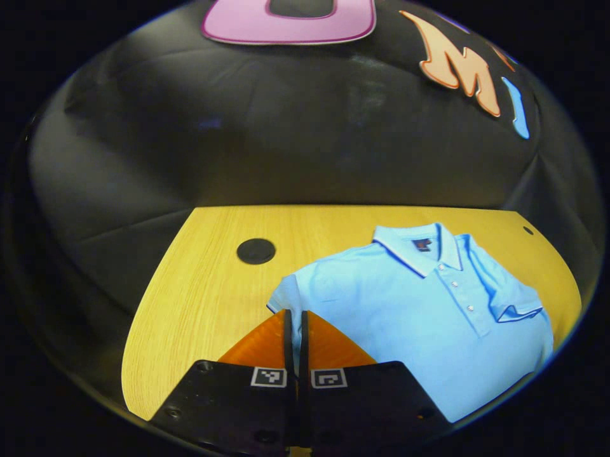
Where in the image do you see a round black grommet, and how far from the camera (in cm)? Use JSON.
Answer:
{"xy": [256, 251], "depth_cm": 26.3}

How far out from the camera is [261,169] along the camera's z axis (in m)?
0.306

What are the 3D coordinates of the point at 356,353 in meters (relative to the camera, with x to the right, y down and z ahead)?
(0.026, 0.071, 0.081)

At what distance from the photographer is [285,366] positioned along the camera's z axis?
0.231 feet

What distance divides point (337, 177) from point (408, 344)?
0.297 m

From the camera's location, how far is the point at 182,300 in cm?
19.0

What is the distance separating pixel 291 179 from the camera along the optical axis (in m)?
0.325

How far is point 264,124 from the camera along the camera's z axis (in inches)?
10.29

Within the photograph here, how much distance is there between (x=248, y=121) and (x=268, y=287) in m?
0.262

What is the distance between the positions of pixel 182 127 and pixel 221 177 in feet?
0.391

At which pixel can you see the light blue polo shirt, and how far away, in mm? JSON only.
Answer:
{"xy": [420, 304], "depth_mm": 196}

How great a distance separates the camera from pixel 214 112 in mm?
233

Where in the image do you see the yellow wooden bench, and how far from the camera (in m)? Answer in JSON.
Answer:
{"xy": [192, 298], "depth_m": 0.195}

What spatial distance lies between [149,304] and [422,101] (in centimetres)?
54.3

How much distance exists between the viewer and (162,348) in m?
0.135

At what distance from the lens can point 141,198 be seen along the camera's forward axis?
10.39 inches

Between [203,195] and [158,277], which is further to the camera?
[203,195]

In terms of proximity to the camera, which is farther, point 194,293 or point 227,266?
point 227,266

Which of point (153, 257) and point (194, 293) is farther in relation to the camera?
point (153, 257)

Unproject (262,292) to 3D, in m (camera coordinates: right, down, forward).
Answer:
(-0.047, 0.081, 0.211)
